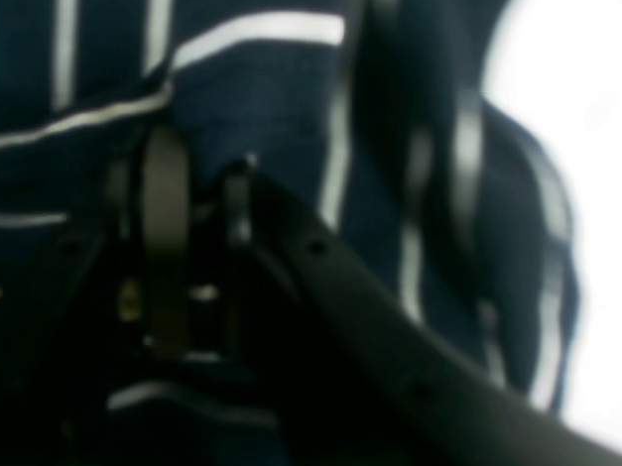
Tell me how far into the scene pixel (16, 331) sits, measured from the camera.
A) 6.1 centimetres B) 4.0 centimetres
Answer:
A)
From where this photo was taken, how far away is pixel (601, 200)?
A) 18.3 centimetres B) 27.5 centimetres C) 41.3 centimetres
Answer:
A)
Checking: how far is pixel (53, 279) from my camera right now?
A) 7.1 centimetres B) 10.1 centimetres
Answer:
A)
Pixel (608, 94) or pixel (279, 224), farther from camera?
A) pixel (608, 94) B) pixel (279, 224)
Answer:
A)
